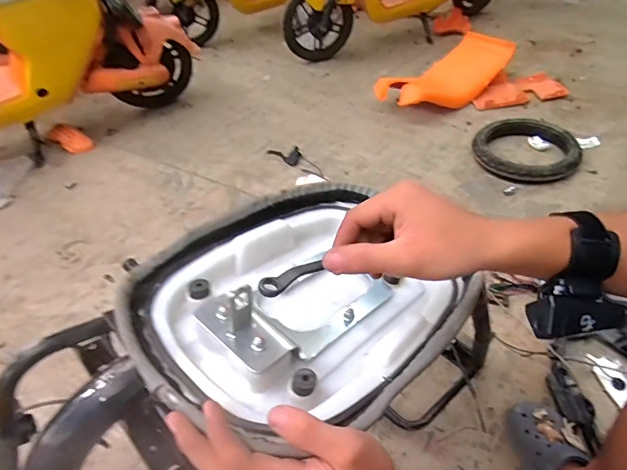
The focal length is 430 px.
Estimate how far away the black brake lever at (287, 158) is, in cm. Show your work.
Opposite edges: (267, 150), (296, 166)
True size ≈ 12.4 cm
Size in the image = √((296 - 267)² + (166 - 150)²) = 33 px
Distance = focal length × true size / size in the image = 430 × 12.4 / 33 = 161.6 cm
